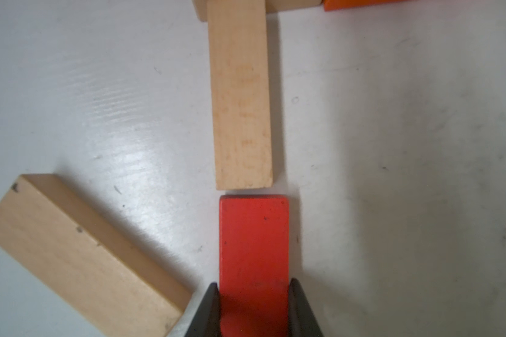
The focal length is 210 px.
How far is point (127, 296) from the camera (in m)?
0.088
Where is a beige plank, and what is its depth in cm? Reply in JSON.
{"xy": [46, 227], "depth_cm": 8.5}
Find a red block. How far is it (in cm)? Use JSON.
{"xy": [253, 217], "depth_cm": 8.5}
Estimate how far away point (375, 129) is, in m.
0.101
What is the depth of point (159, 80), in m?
0.096
